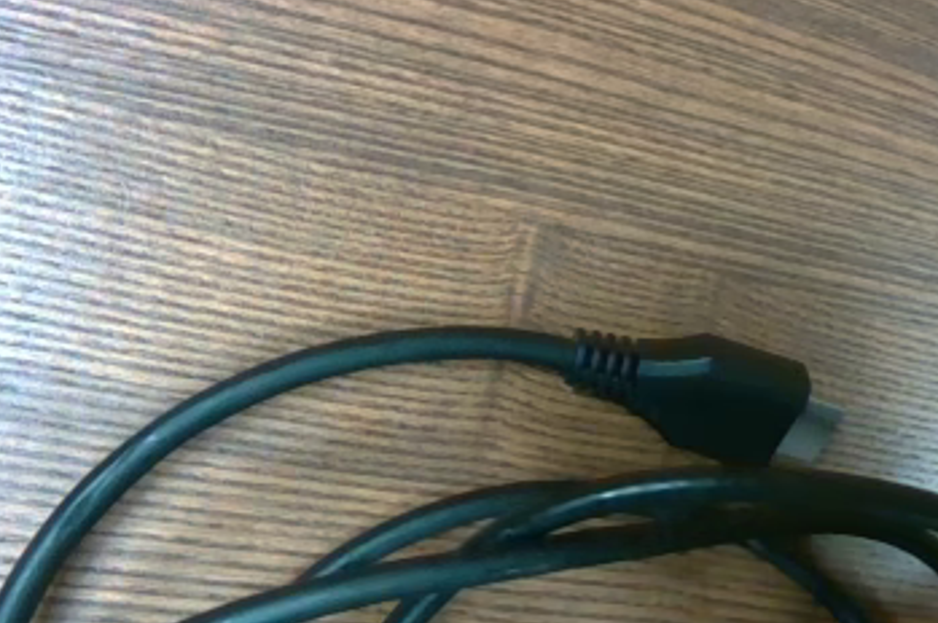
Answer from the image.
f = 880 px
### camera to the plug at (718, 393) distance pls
Approximately 15.6 centimeters.

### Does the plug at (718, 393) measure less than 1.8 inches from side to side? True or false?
True.

